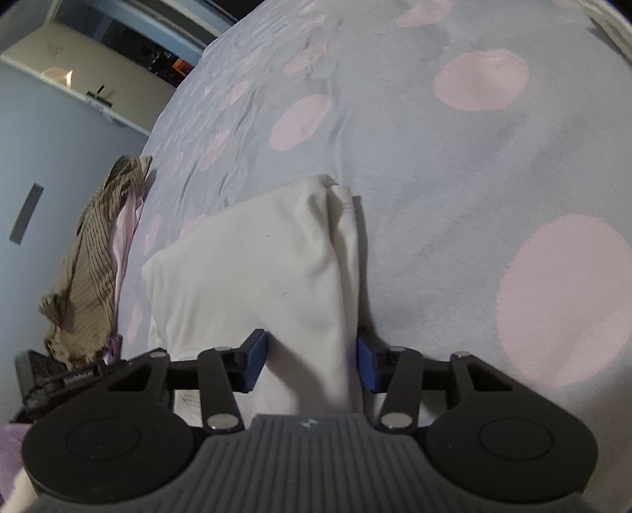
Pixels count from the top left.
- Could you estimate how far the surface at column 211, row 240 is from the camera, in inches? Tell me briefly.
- Looking through the camera, the surface at column 211, row 240 is about 8.2 inches away.
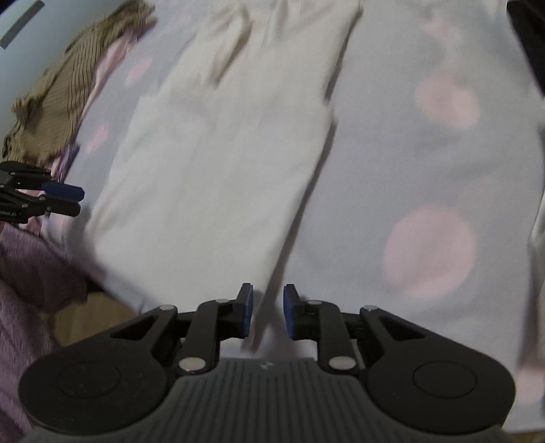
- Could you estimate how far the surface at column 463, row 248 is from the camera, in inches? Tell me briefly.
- Looking through the camera, the surface at column 463, row 248 is about 6.0 inches away.
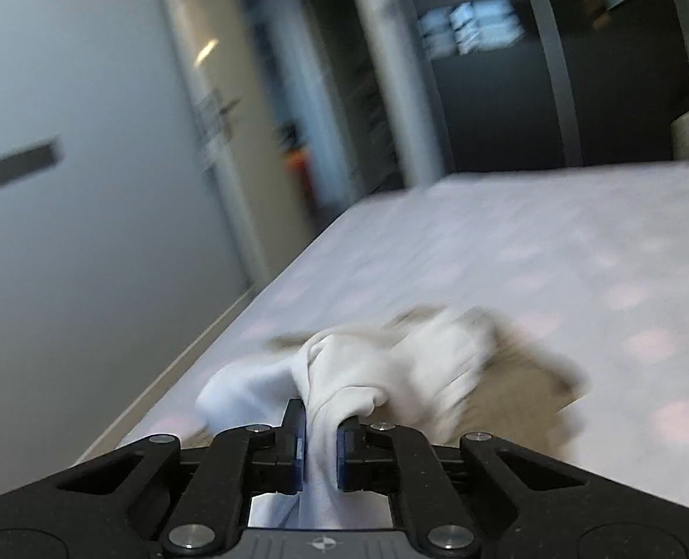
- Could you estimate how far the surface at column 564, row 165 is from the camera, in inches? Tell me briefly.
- Looking through the camera, the surface at column 564, row 165 is about 87.3 inches away.
